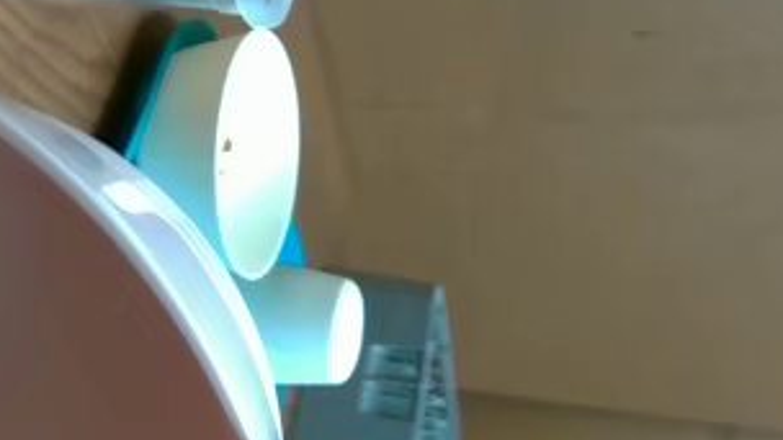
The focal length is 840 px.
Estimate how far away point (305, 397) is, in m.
0.70
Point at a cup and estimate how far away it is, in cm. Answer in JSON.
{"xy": [307, 304], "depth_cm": 46.2}
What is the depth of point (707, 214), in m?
0.76
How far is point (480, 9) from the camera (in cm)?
61.6
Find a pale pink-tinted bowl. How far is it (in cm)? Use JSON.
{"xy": [27, 397], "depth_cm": 11.9}
